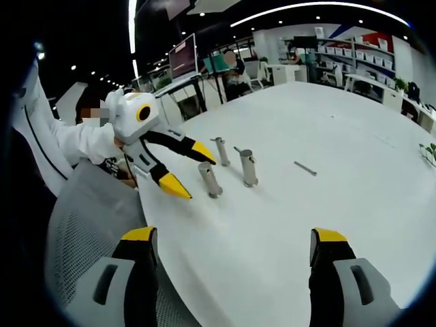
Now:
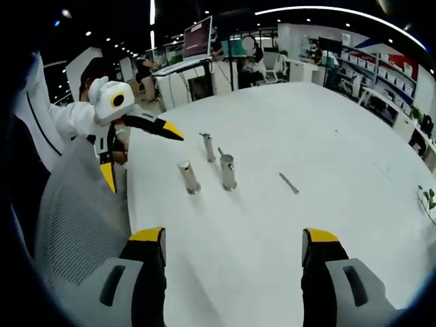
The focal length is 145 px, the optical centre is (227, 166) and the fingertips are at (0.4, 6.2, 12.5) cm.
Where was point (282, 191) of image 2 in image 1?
[300, 178]
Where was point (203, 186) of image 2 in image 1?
[225, 188]
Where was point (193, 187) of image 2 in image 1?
[215, 191]
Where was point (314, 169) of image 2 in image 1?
[323, 153]
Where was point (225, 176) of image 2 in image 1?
[245, 173]
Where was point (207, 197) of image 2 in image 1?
[231, 197]
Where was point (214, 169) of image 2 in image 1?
[231, 171]
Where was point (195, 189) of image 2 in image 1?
[217, 193]
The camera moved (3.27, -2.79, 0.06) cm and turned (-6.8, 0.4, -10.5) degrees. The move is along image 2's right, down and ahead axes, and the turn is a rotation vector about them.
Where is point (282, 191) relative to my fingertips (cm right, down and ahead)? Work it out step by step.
Match in image 1: (300, 178)
Lens distortion: small
Corrected for the turn = (300, 178) rotated by (6.8, -0.4, 10.5) degrees = (296, 174)
Shift in y = 174 − 191 = -17 px
Pixels from centre = 174 − 166 = 8 px
Depth = (focal length × move down − pixels from centre × move ahead) / shift = (145 × (-2.79) − 8 × 0.06) / (-17) = (-404.55 − 0.48) / (-17) = -405.03 / (-17) = 23.8 cm
Right of the camera ≈ 9.6 cm
Down from the camera ≈ 4.3 cm
From the fingertips = (right, down, depth) − fingertips = (9.6, 4.3, 23.8) − (0.4, 6.2, 12.5) = (9.2, -1.9, 11.3) cm
Would the fingertips close on that exact spot? no
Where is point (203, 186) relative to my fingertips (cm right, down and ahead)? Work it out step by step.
Match in image 1: (225, 188)
Lens distortion: small
Corrected for the turn = (225, 188) rotated by (6.8, -0.4, 10.5) degrees = (222, 170)
Shift in x = 222 − 203 = 19 px
Pixels from centre = 222 − 227 = -5 px
Depth = (focal length × move right − pixels from centre × move ahead) / shift = (145 × 3.27 − (-5) × 0.06) / 19 = (474.15 − (-0.3)) / 19 = 474.45 / 19 = 25.0 cm
Right of the camera = (x − centre x) × depth / focal length = (203 − 227) × 25.0 / 145 = -4.1 cm
Down from the camera = (y − centre y) × depth / focal length = (186 − 166) × 25.0 / 145 = 3.4 cm
From the fingertips = (right, down, depth) − fingertips = (-4.1, 3.4, 25.0) − (0.4, 6.2, 12.5) = (-4.5, -2.8, 12.5) cm
Would the fingertips close on that exact spot? no
